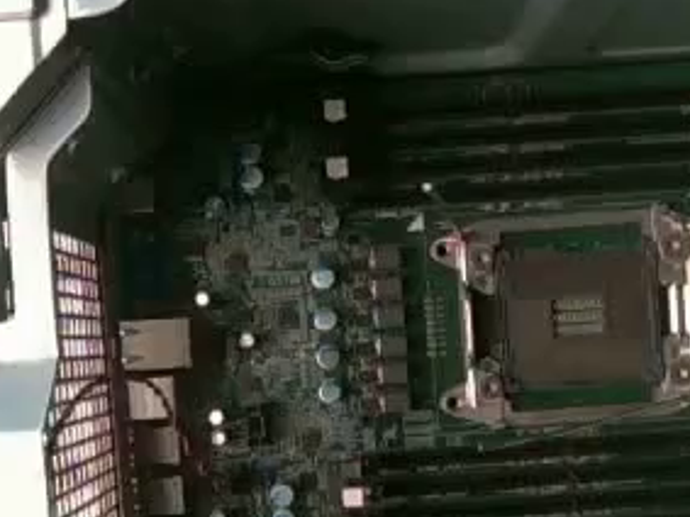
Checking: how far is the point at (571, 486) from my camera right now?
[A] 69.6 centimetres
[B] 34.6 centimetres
B

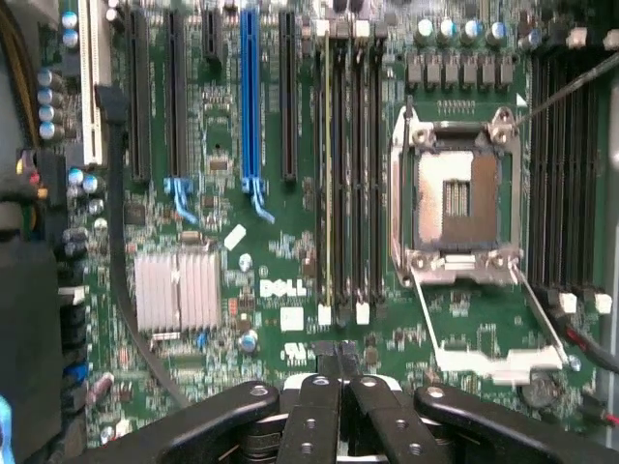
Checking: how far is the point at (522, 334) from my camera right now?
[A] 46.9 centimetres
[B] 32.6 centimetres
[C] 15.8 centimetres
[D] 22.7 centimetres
D

